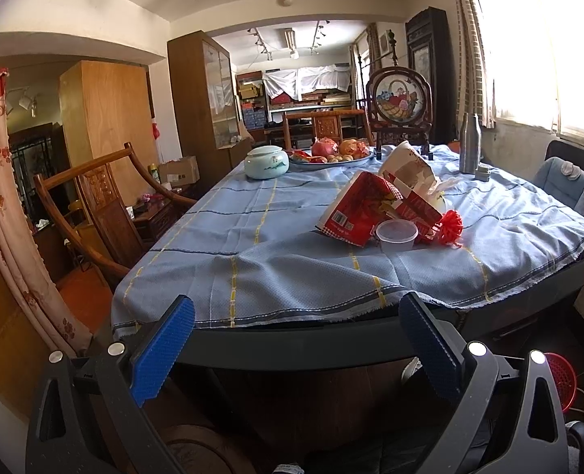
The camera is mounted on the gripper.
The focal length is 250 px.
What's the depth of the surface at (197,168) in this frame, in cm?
248.5 centimeters
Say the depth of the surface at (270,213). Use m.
0.492 meters
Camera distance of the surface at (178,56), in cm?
197.6 centimeters
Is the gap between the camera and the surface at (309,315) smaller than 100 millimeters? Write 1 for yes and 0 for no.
0
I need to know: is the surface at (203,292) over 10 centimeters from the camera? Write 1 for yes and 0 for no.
1
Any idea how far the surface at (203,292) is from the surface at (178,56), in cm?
285.4 centimeters
